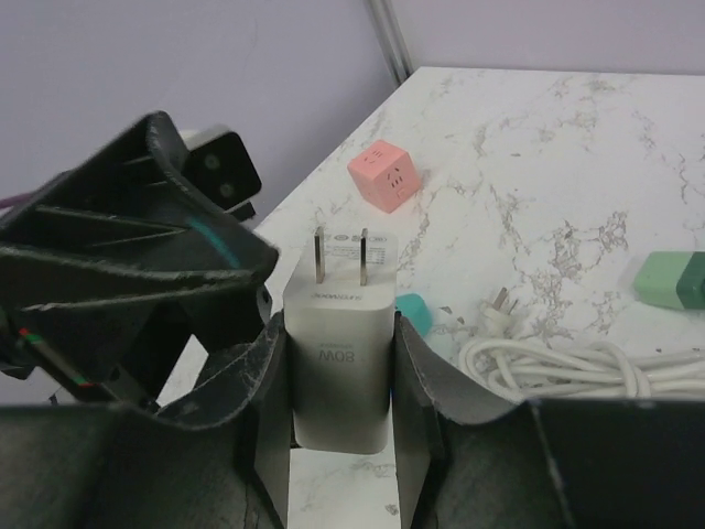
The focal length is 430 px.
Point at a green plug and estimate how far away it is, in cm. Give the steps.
Pixel: (669, 281)
Edges: (669, 251), (669, 308)
Size in the image = 308 - 251 = 57 px
Physical size ≈ 4.4 cm
Depth = focal length × physical size / size in the image = 430 × 4.4 / 57 = 33.2 cm
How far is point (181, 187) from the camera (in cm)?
14.4
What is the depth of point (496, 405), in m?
0.075
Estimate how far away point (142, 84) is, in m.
0.540
